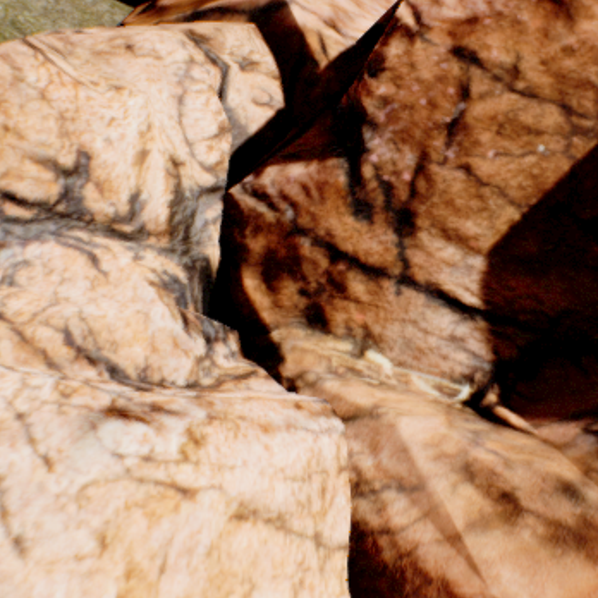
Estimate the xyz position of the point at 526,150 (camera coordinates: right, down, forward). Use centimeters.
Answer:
(278, -182, 623)

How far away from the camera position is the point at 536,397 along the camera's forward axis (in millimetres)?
5739

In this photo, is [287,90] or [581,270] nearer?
[581,270]

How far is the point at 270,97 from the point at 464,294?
5055 millimetres

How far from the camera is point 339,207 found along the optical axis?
21.7 feet

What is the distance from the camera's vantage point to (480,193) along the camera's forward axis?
635 cm

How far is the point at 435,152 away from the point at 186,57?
4125 mm

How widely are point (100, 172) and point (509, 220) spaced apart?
485 centimetres

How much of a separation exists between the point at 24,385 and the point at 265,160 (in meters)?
4.77

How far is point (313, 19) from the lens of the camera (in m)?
9.44

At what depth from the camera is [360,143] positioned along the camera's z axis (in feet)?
21.9

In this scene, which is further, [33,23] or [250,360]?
[33,23]

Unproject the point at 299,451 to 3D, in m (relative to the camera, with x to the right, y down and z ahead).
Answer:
(0.05, 1.31, 5.11)

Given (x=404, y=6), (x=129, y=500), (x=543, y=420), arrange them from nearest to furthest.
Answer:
(x=129, y=500), (x=543, y=420), (x=404, y=6)

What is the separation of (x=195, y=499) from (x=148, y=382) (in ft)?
5.60

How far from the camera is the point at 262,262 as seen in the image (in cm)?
687

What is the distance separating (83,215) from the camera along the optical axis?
6.45 metres

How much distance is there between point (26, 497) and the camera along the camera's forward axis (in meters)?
4.01

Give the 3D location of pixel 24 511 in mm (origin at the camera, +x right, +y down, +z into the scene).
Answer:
(-1685, 1296, 3931)

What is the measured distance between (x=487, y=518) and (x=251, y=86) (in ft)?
24.3

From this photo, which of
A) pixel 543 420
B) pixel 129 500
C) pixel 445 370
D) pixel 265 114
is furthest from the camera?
pixel 265 114

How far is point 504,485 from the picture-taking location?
467cm

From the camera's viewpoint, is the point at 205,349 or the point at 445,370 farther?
the point at 205,349
